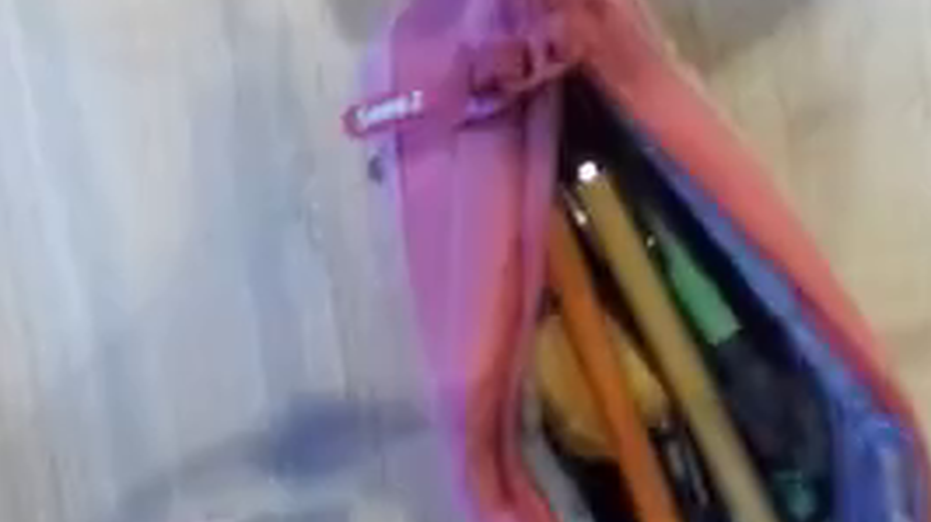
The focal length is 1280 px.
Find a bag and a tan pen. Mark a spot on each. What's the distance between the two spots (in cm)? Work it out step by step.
Bag: at (537, 117), depth ≈ 27.8 cm
Tan pen: at (677, 359), depth ≈ 33.0 cm
Gap across the image ≈ 6.1 cm
Depth gap = 33.0 - 27.8 = 5.2 cm
Total distance = √(gap across the image² + depth gap²) = √(6.1² + 5.2²) = 8.0 cm
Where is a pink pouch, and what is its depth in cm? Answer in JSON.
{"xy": [519, 26], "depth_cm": 27.6}
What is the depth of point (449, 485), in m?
0.38
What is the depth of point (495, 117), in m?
0.28
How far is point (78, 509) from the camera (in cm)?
37.2
